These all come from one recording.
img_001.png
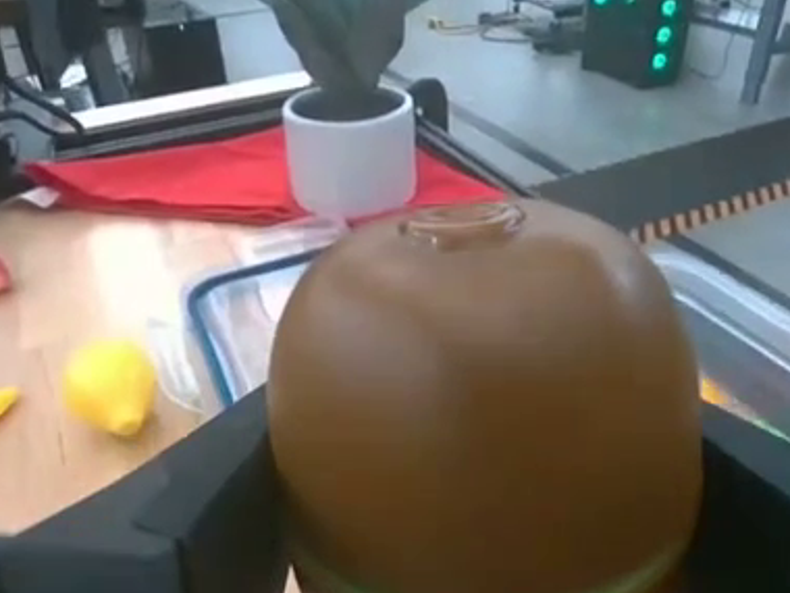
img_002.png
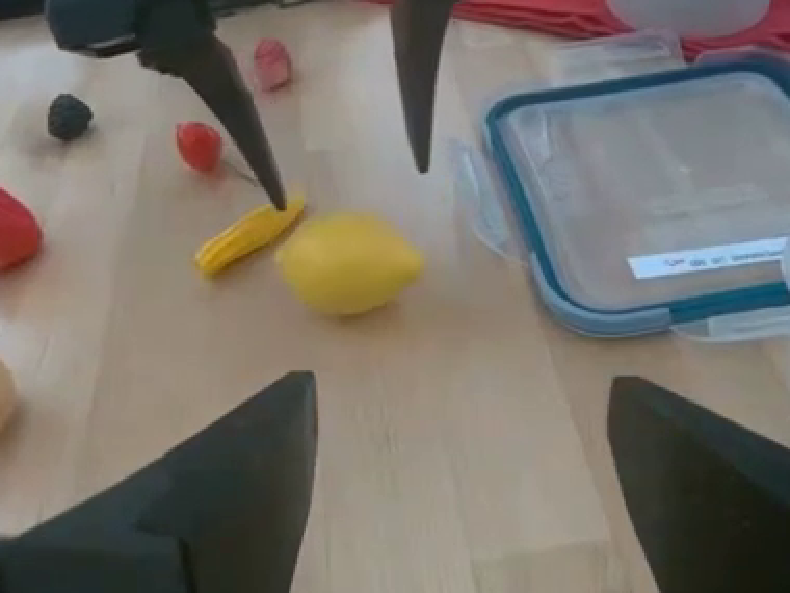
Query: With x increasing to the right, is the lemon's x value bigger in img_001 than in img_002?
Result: no
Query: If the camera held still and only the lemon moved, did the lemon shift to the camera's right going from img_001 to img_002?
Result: yes
